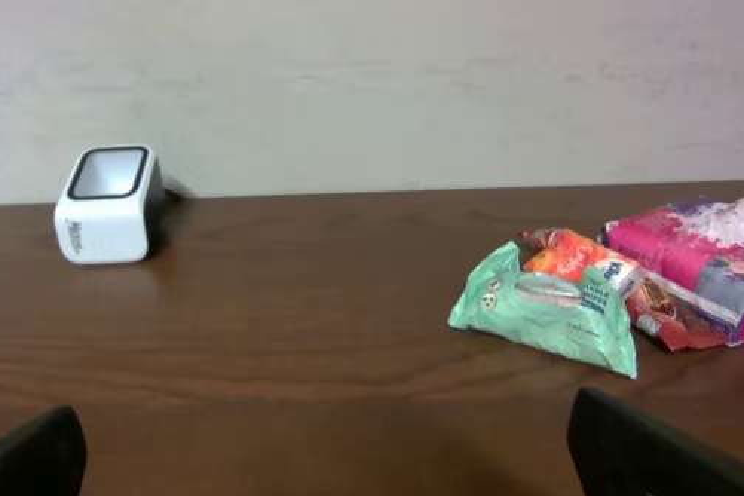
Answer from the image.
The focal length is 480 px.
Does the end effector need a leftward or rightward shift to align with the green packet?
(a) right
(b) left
(a) right
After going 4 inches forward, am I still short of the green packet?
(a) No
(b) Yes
(b) Yes
